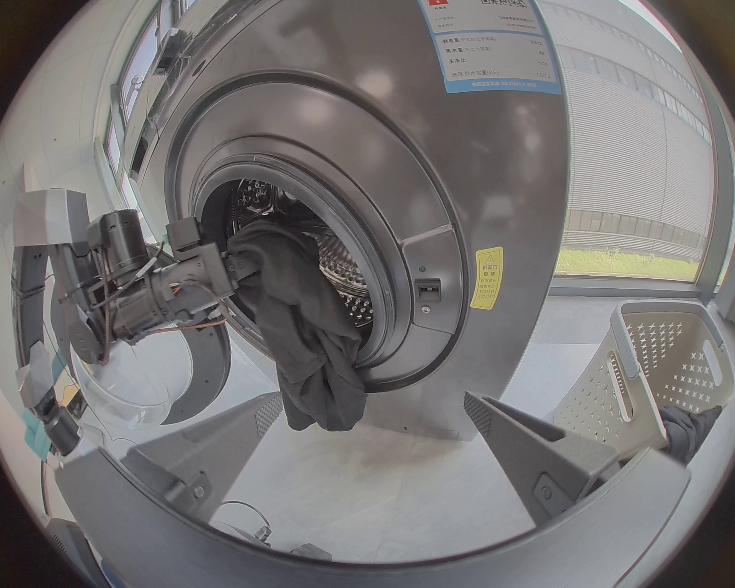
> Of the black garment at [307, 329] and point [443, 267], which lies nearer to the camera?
Pretty sure it's point [443, 267].
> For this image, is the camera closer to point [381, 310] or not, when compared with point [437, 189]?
no
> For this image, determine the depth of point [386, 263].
16.3 centimeters or so.
